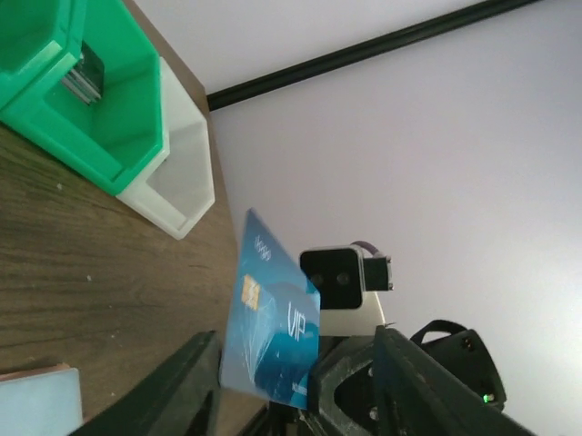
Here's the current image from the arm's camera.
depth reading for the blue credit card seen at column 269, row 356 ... 0.119 metres
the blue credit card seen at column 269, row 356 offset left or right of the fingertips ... left: 0.009 metres
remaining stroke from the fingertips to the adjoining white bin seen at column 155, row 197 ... 0.287 metres
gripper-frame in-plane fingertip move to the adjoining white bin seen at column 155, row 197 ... left: 0.152 metres; down: 0.067 metres
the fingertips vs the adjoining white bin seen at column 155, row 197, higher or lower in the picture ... lower
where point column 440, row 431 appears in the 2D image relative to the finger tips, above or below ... below
